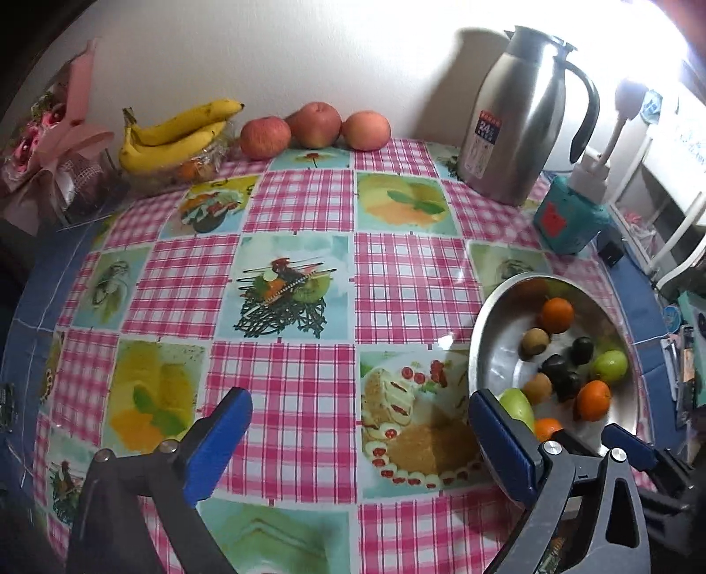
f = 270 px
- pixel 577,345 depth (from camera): 21 cm
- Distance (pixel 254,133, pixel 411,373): 37 cm
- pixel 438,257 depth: 27 cm
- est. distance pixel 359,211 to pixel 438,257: 10 cm
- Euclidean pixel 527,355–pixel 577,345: 7 cm
